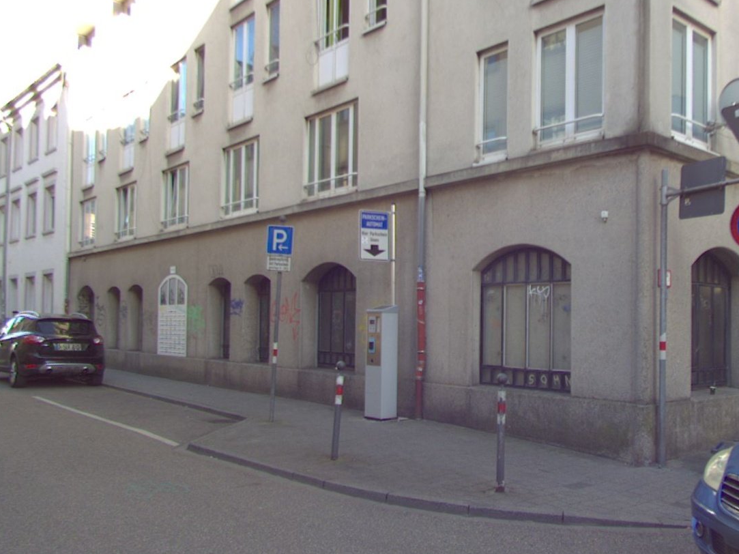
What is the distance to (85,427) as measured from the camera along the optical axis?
34.5 ft

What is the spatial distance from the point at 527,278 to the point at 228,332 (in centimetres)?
817

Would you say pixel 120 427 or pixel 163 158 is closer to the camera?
pixel 120 427

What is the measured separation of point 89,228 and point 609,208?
19.4m

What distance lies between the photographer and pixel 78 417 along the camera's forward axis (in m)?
11.7

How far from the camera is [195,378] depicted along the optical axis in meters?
16.4

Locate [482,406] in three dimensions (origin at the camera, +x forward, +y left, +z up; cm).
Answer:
(905, -154, -170)

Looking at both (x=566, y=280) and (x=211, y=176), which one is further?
(x=211, y=176)

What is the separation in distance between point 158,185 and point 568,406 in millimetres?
13668

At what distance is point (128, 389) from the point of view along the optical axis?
1624 cm

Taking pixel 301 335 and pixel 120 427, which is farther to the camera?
pixel 301 335

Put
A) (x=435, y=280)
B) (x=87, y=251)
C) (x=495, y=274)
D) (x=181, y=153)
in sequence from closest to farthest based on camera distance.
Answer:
(x=495, y=274) < (x=435, y=280) < (x=181, y=153) < (x=87, y=251)

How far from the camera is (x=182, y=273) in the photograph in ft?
56.6

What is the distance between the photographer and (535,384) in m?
8.74

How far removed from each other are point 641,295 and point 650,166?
56.2 inches

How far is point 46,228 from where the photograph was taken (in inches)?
1055

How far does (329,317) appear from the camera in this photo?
1414cm

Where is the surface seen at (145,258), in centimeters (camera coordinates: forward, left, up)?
(1918, 590, 46)

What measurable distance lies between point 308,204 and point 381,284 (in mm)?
2587

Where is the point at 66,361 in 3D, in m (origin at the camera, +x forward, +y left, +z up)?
(16.23, 6.72, -1.86)

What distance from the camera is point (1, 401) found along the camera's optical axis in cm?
1388

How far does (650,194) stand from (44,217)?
2462 cm

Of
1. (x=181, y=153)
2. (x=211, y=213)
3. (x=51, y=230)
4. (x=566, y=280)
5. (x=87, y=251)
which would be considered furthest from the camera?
(x=51, y=230)
